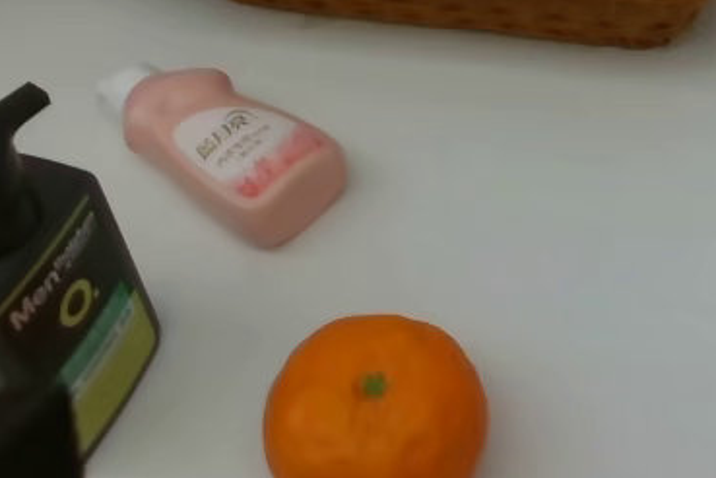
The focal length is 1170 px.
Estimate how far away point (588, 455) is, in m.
0.40
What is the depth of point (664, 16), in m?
0.51
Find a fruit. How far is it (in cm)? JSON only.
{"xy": [377, 405], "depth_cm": 36.4}
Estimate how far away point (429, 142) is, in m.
0.51
